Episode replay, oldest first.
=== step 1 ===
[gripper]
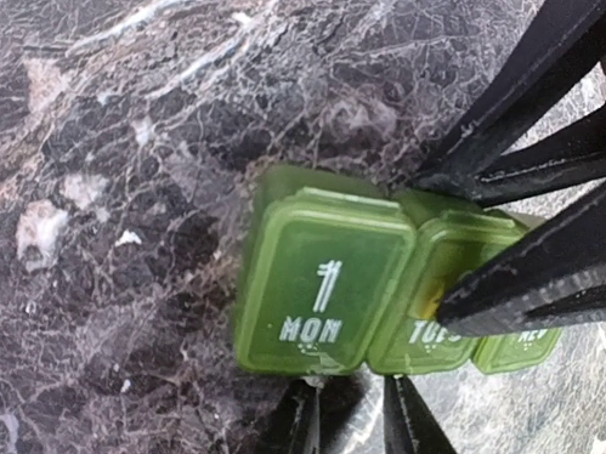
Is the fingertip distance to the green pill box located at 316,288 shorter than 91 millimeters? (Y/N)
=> Y
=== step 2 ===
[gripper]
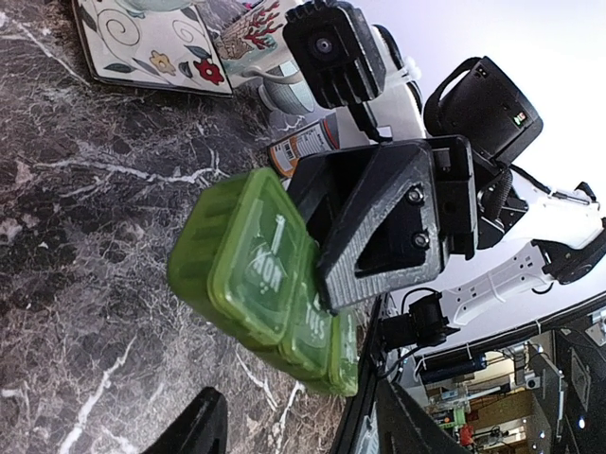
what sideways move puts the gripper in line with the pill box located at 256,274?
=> From here, 11 millimeters to the left.
